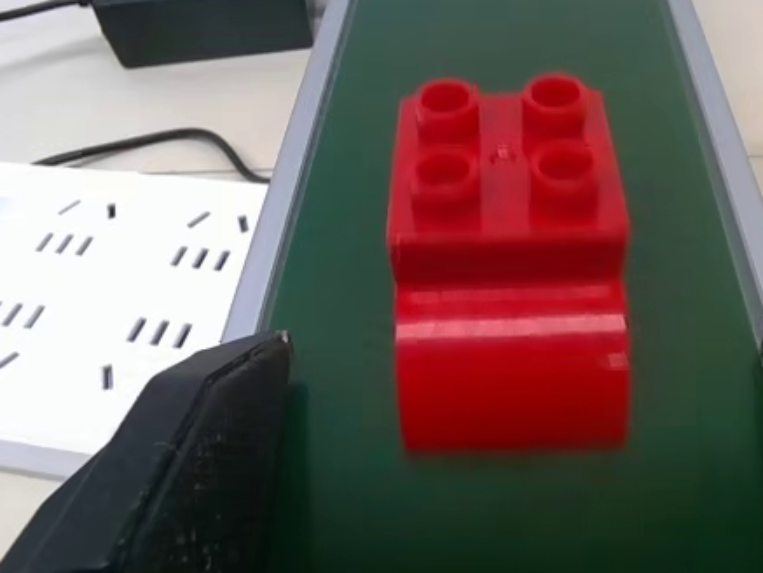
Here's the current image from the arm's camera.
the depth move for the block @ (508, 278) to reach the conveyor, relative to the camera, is farther
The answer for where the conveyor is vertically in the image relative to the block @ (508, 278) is up.
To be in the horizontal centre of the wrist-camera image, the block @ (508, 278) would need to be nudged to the left.
